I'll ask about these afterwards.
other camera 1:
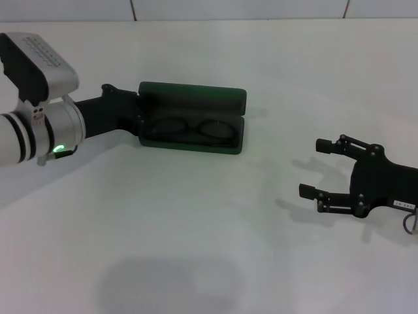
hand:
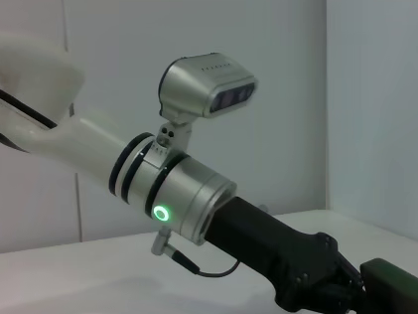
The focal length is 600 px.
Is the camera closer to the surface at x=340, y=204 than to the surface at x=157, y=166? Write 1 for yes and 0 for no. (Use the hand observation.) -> 0
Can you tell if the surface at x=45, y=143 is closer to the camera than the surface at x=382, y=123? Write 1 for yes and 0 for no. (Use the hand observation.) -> 1
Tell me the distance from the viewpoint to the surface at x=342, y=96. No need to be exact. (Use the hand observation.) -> The range from the camera to the surface at x=342, y=96 is 34 inches.
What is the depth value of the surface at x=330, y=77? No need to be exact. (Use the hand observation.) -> Relative to the camera, the surface at x=330, y=77 sits at a depth of 35 inches.
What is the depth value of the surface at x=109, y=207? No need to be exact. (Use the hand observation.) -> The z-distance from the camera to the surface at x=109, y=207 is 34 inches.
